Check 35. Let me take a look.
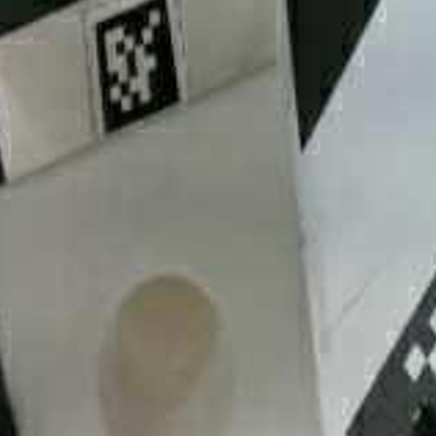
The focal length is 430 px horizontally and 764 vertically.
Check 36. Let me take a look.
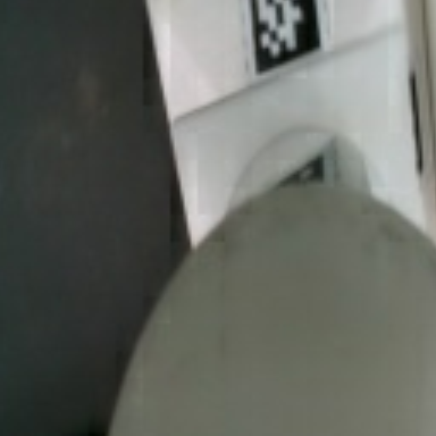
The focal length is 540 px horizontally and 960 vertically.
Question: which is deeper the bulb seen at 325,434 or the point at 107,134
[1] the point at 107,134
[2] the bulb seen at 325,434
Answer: 1

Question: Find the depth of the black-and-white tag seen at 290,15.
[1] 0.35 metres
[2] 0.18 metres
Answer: 2

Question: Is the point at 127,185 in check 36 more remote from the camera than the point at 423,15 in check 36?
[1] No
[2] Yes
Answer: 2

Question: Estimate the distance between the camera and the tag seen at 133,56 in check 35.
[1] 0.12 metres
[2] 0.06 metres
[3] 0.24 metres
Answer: 1

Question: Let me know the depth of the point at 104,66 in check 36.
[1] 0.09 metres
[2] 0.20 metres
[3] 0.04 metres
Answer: 2

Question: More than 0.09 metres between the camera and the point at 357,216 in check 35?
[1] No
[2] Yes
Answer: 2

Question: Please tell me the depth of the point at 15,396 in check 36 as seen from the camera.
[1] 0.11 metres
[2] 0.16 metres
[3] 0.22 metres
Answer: 3

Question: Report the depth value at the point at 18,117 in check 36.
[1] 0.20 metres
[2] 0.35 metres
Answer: 1

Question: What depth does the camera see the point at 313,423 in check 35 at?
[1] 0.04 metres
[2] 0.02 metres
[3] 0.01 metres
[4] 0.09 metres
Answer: 4

